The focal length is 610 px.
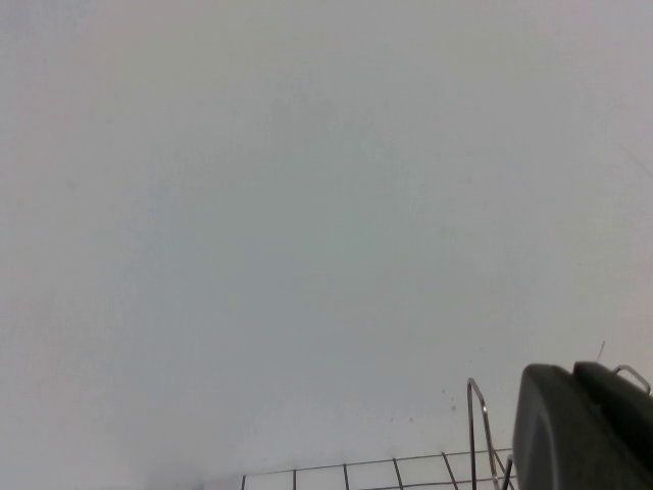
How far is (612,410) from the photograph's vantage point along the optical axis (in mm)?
91

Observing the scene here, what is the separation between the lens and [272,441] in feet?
1.922

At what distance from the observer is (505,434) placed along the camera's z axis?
59.5 centimetres

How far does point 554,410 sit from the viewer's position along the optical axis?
0.091 m

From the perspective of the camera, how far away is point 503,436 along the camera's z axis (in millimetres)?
595

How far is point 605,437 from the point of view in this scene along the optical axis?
8.3cm

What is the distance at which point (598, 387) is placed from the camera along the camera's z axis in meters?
0.098

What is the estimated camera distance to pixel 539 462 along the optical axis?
0.319 feet

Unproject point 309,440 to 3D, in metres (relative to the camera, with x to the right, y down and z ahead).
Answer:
(-0.012, 0.178, 0.588)

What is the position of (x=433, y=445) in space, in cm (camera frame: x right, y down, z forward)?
(10.7, 18.6, 59.9)

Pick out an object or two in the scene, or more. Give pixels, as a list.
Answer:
- rack wire (474, 429)
